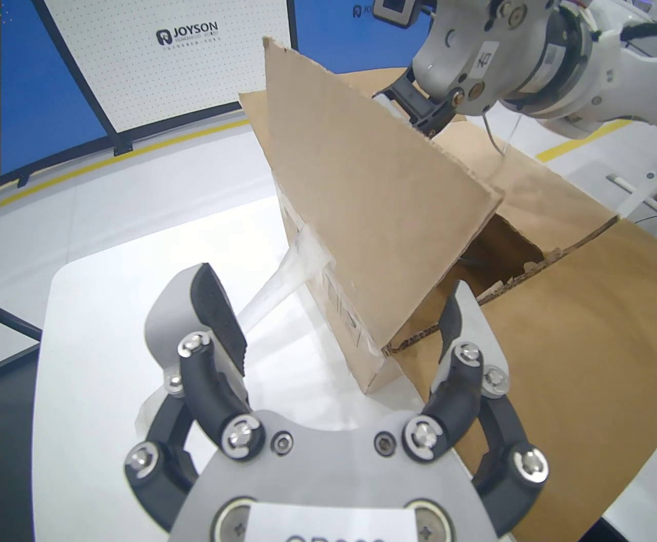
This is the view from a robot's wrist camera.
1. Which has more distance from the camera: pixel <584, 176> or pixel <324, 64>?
Pixel <324, 64>
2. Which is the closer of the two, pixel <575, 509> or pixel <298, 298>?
Pixel <575, 509>
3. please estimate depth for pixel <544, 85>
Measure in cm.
14.9 cm
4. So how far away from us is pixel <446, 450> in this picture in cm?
5.6 cm
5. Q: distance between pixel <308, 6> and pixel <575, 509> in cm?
262.0 cm
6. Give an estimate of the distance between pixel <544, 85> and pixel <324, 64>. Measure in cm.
251.7 cm
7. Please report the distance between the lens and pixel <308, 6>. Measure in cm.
167.8 cm
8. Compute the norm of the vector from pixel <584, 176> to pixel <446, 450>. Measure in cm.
240.1 cm
